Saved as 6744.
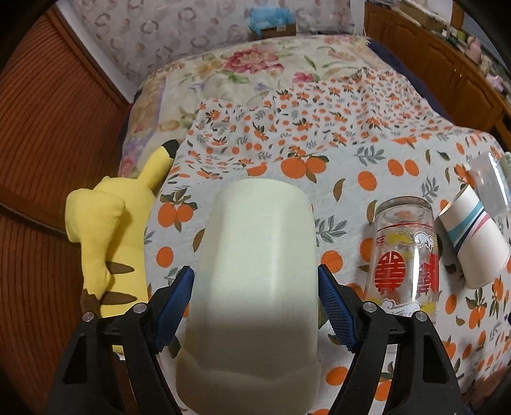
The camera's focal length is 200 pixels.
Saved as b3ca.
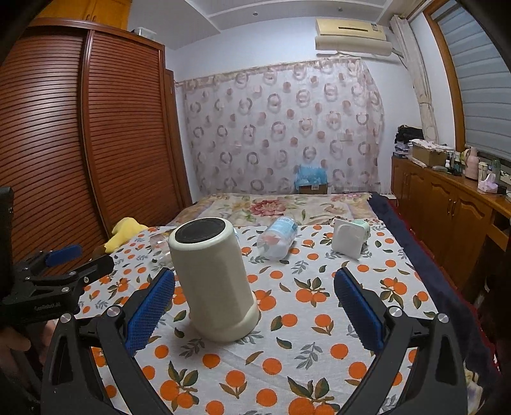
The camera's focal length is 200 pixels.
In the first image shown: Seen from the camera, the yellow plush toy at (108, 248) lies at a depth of 28 cm.
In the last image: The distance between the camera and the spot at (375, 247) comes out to 33 cm.
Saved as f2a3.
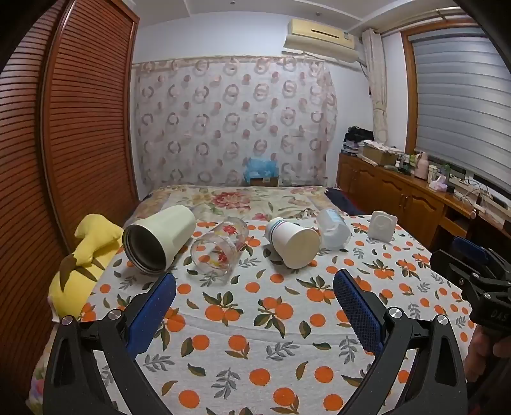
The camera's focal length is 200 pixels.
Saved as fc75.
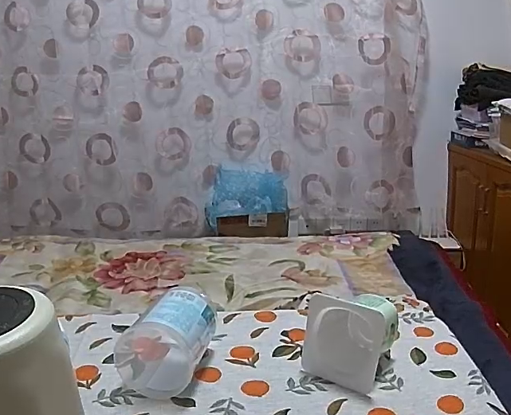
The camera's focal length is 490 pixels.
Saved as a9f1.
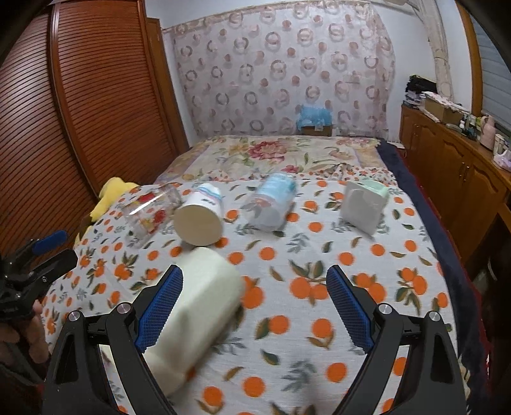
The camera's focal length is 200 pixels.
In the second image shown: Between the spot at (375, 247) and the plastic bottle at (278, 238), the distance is 20 cm.
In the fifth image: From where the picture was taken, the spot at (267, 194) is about 25 cm away.
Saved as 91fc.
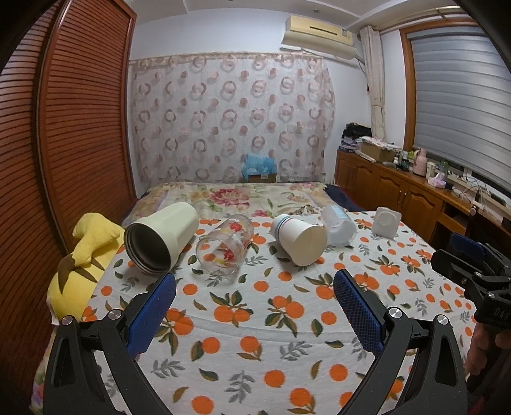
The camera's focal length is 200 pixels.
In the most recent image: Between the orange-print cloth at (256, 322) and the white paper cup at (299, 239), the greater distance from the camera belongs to the white paper cup.
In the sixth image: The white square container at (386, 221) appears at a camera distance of 37 cm.
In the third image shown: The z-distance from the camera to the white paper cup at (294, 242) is 29 cm.
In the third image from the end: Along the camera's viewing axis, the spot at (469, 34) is 213 cm out.
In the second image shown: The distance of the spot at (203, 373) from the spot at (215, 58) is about 268 cm.
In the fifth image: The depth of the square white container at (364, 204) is 24 cm.
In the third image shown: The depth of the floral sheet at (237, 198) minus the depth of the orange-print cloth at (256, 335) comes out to 114 cm.
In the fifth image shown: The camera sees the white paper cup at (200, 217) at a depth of 25 cm.
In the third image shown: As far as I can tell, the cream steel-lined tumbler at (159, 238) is 25 cm from the camera.
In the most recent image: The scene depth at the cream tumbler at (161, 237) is 24 cm.
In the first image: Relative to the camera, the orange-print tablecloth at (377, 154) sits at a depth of 17 cm.
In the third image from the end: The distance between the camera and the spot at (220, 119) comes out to 219 cm.
